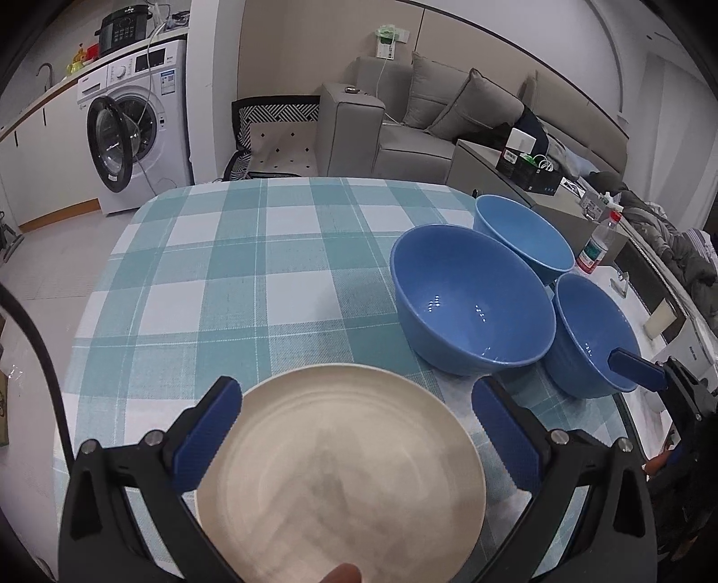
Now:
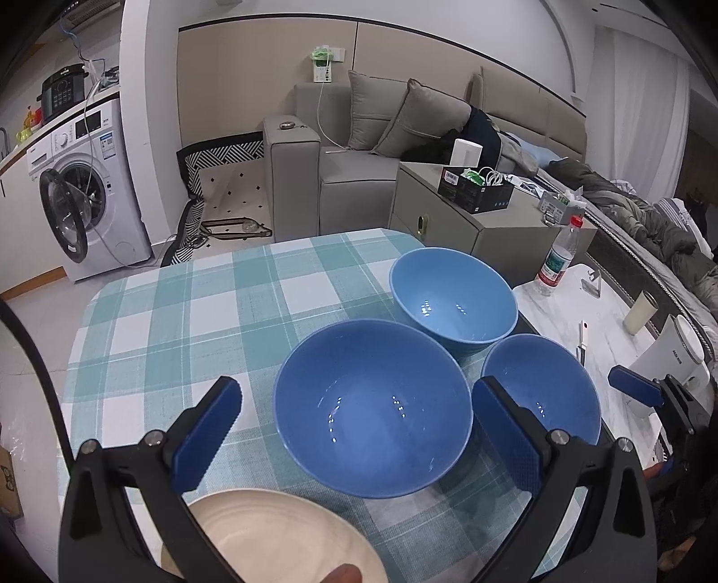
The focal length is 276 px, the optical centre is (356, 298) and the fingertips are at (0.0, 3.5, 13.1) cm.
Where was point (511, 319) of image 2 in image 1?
[570, 263]
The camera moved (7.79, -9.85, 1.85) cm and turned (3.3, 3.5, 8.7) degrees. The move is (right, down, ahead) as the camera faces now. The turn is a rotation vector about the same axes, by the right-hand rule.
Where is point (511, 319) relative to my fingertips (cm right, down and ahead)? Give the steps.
In image 1: (570, 263)
Lens distortion: too large to triangulate
Depth by eye ≈ 29.5 cm
Right of the camera ≈ 18.7 cm
Down from the camera ≈ 2.6 cm
Offset = (right, down, depth) - fingertips = (18.7, 2.6, 29.5) - (0.0, 3.5, 13.1) = (18.7, -0.9, 16.4) cm
Is that point where the fingertips would close? no
